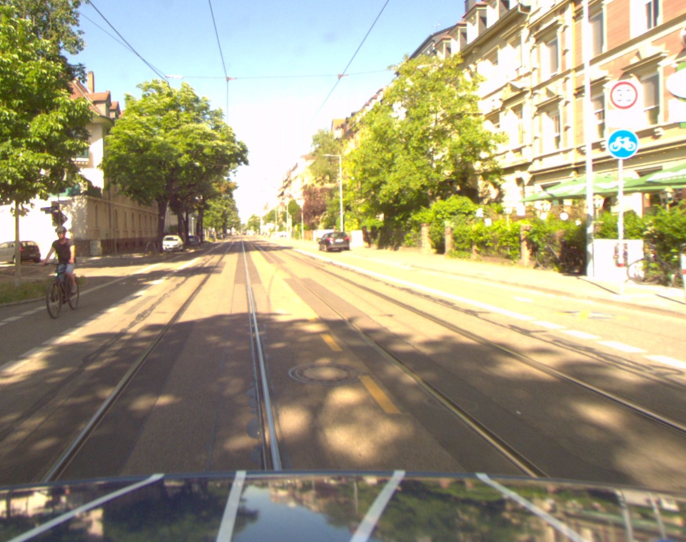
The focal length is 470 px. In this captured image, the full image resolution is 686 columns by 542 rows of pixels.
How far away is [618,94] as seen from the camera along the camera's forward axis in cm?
1054

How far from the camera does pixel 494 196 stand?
3195 cm

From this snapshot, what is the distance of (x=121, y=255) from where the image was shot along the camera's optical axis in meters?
31.0

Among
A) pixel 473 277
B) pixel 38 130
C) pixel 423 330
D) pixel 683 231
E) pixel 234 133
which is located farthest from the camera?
pixel 234 133

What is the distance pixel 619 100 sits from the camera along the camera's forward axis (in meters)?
10.5

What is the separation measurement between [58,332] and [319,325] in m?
4.64

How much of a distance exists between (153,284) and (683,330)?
12959mm

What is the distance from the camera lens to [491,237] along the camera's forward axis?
20.5 meters

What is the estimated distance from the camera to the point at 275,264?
921 inches

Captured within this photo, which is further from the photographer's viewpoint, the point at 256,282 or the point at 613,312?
the point at 256,282

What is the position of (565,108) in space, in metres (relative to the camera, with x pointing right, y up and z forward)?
(10.24, 7.87, 24.84)

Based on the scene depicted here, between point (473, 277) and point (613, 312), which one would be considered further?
point (473, 277)

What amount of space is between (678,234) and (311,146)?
45.9 metres

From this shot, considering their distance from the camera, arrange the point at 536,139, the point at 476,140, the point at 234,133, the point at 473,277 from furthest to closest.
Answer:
the point at 234,133
the point at 536,139
the point at 476,140
the point at 473,277

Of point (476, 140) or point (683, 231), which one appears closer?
point (683, 231)

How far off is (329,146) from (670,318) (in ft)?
154

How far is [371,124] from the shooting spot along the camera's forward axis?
27964 mm

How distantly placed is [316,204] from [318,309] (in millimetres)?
60726

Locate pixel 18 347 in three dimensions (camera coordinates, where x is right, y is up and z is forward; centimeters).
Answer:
(-500, -122, 642)

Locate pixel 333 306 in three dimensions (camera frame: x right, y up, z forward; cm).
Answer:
(-33, -77, 1063)

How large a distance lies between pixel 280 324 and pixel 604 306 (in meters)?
6.53

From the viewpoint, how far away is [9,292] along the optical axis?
36.6 feet

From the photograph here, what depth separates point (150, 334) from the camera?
7518mm
